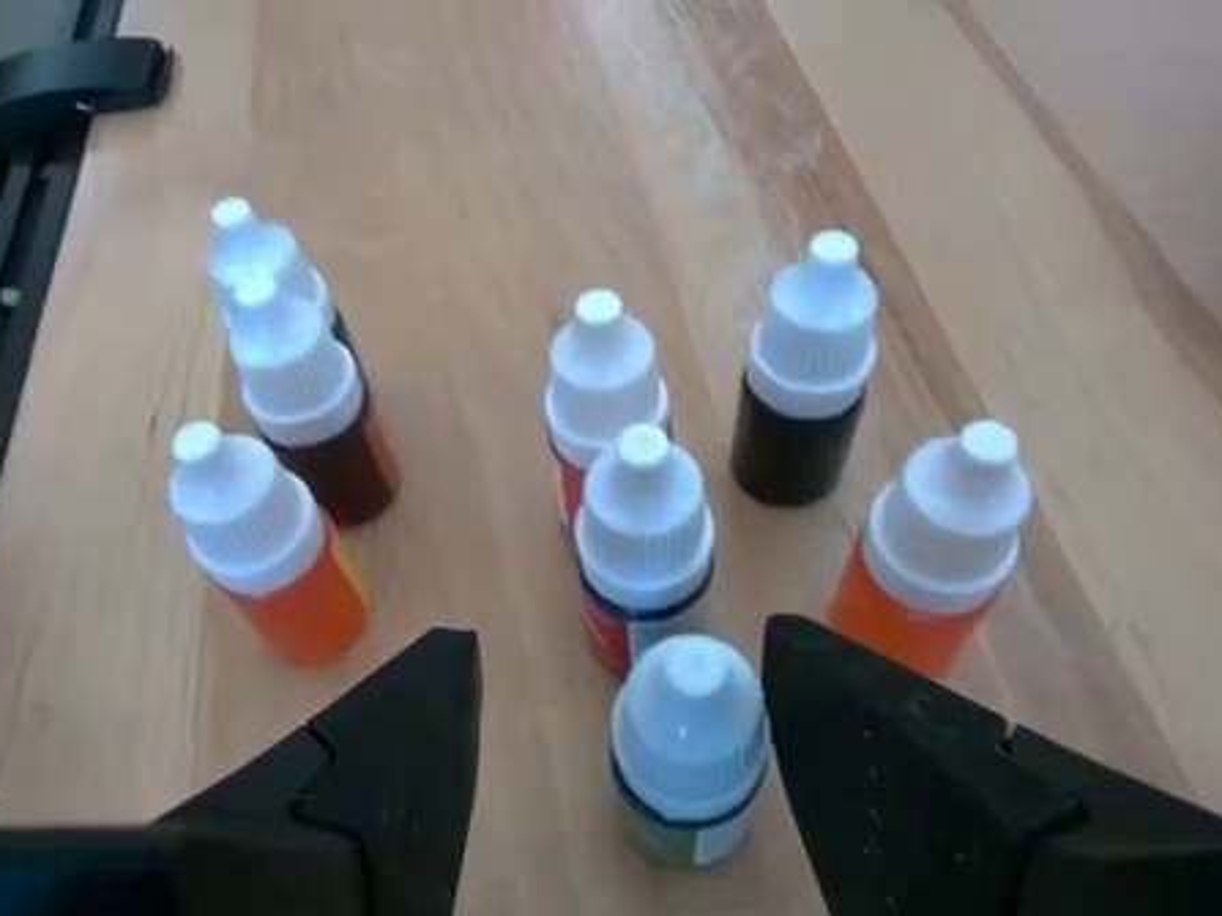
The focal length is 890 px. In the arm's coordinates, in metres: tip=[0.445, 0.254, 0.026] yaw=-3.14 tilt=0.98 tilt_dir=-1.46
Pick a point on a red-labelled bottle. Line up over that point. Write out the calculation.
Red-labelled bottle: at (638, 550)
Where the gripper would land: (625, 646)
Offset right in the picture ≈ 0.003 m
Offset up in the picture ≈ 0.008 m
Picture right, in the arm's axes = (cos(yaw), sin(yaw)) = (cos(-3.14), sin(-3.14)) = (-1.000, -0.002)
Picture up, in the arm's axes = (-sin(yaw), cos(yaw)) = (0.002, -1.000)
Move = offset right × picture right + offset up × picture up = 0.003 × (-1.000, -0.002) + 0.008 × (0.002, -1.000) = (-0.003, -0.008) m
Goal = tip + move = (0.445, 0.254) + (-0.003, -0.008) = (0.442, 0.246) m
Length of the move = √((-0.003)² + (-0.008)²) = 0.009 m
Lined up before the move (within 0.02 m)? 0.009 < 0.02, so yes
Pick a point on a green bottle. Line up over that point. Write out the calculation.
Green bottle: at (693, 750)
Where the gripper would land: (625, 646)
Offset right in the picture ≈ 0.007 m
Offset up in the picture ≈ -0.013 m
Picture right, in the arm's axes = (cos(yaw), sin(yaw)) = (cos(-3.14), sin(-3.14)) = (-1.000, -0.002)
Picture up, in the arm's axes = (-sin(yaw), cos(yaw)) = (0.002, -1.000)
Move = offset right × picture right + offset up × picture up = 0.007 × (-1.000, -0.002) + (-0.013) × (0.002, -1.000) = (-0.007, 0.013) m
Goal = tip + move = (0.445, 0.254) + (-0.007, 0.013) = (0.438, 0.267) m
Length of the move = √((-0.007)² + 0.013²) = 0.015 m
Lined up before the move (within 0.02 m)? 0.015 < 0.02, so yes
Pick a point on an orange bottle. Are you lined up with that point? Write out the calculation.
Orange bottle: at (255, 548)
Where the gripper would land: (625, 646)
Offset right in the picture ≈ -0.047 m
Offset up in the picture ≈ 0.014 m
Picture right, in the arm's axes = (cos(yaw), sin(yaw)) = (cos(-3.14), sin(-3.14)) = (-1.000, -0.002)
Picture up, in the arm's axes = (-sin(yaw), cos(yaw)) = (0.002, -1.000)
Move = offset right × picture right + offset up × picture up = -0.047 × (-1.000, -0.002) + 0.014 × (0.002, -1.000) = (0.047, -0.014) m
Goal = tip + move = (0.445, 0.254) + (0.047, -0.014) = (0.492, 0.240) m
Length of the move = √(0.047² + (-0.014)²) = 0.049 m
Lined up (within 0.02 m)? 0.049 ≥ 0.02, so no
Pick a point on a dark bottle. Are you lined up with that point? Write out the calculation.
Dark bottle: at (805, 370)
Where the gripper would land: (625, 646)
Offset right in the picture ≈ 0.027 m
Offset up in the picture ≈ 0.038 m
Picture right, in the arm's axes = (cos(yaw), sin(yaw)) = (cos(-3.14), sin(-3.14)) = (-1.000, -0.002)
Picture up, in the arm's axes = (-sin(yaw), cos(yaw)) = (0.002, -1.000)
Move = offset right × picture right + offset up × picture up = 0.027 × (-1.000, -0.002) + 0.038 × (0.002, -1.000) = (-0.027, -0.038) m
Goal = tip + move = (0.445, 0.254) + (-0.027, -0.038) = (0.418, 0.216) m
Length of the move = √((-0.027)² + (-0.038)²) = 0.047 m
Lined up (within 0.02 m)? 0.047 ≥ 0.02, so no
